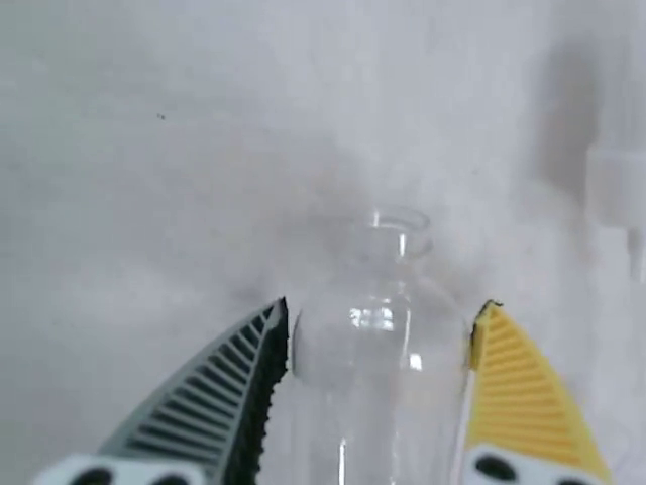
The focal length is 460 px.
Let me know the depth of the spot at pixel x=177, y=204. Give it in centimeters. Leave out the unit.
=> 11.8
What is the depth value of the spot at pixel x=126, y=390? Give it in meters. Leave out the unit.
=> 0.143
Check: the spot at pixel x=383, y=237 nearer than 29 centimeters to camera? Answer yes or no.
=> Yes
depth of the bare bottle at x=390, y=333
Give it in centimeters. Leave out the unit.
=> 11.9
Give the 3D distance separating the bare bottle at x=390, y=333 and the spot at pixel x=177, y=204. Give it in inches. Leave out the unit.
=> 2.5
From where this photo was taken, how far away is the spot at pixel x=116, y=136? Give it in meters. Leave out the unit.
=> 0.111
